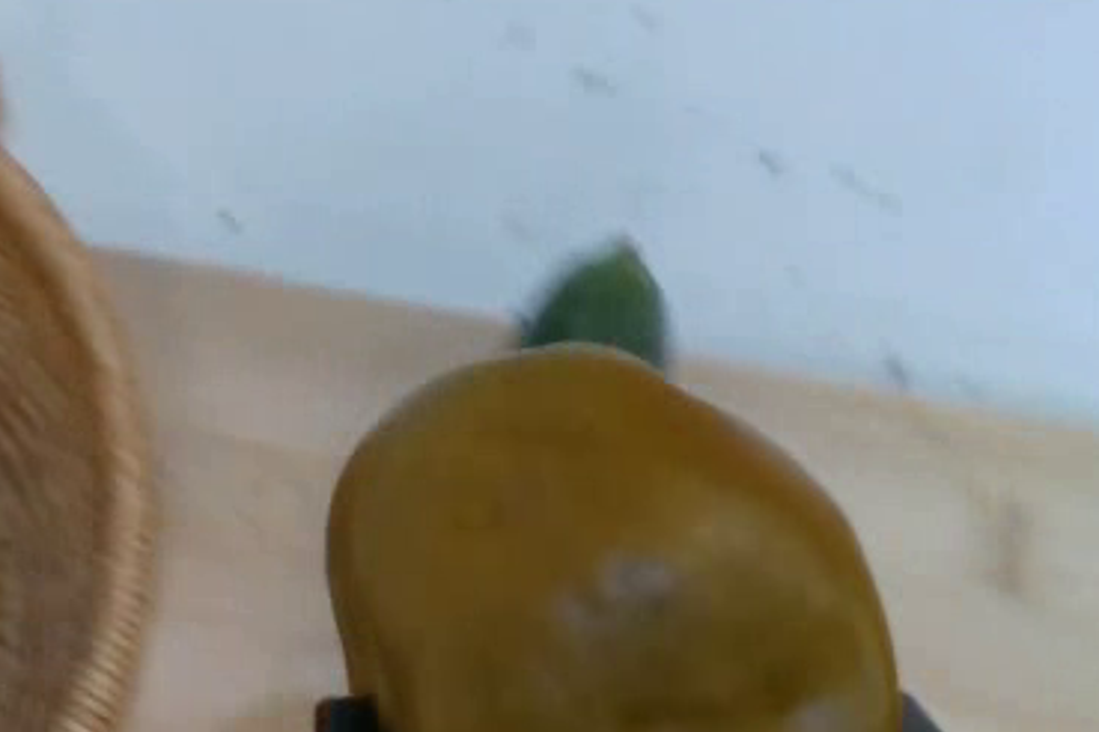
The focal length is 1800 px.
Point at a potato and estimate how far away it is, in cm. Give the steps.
Location: (615, 697)
Opposite edges: (378, 711), (900, 703)
Apparent size = √((900 - 378)² + (711 - 703)²) = 522 px
Physical size ≈ 4.7 cm
Distance = focal length · physical size / apparent size = 1800 · 4.7 / 522 = 16.2 cm
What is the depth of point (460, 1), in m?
0.504
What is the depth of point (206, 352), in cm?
45.9
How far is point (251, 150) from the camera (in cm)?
49.6
